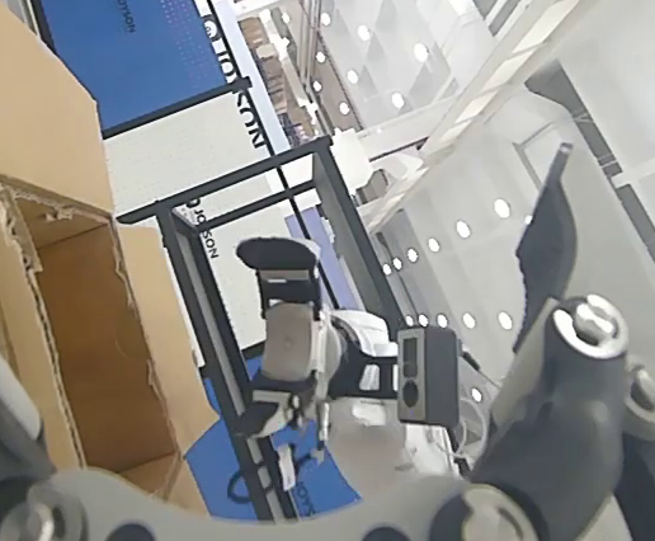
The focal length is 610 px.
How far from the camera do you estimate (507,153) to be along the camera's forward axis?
6081mm

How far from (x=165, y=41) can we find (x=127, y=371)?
3.267 m

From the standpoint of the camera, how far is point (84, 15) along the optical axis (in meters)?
3.394

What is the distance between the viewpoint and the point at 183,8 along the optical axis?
3.411 m

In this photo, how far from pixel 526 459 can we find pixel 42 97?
1.395 ft

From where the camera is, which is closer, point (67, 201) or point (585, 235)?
point (585, 235)

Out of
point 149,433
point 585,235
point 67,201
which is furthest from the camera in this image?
point 149,433

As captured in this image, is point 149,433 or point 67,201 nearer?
point 67,201

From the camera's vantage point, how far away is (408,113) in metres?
6.043

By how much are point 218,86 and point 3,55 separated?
127.41 inches

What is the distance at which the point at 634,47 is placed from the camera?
5201 millimetres

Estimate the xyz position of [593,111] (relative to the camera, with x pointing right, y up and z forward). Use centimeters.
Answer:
(246.6, 145.4, 565.7)

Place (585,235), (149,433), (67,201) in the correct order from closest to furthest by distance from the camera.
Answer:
(585,235), (67,201), (149,433)

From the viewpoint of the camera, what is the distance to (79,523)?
2.61 inches

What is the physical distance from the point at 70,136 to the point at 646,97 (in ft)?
18.994

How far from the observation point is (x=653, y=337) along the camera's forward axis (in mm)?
93

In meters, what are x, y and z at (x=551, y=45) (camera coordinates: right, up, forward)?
(2.131, 2.088, 5.605)

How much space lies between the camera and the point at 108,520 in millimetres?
68

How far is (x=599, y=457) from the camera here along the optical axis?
78 millimetres

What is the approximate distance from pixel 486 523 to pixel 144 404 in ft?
1.803

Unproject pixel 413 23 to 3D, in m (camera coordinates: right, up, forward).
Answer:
(0.874, 2.403, 5.759)

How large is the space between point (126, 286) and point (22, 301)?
0.974ft
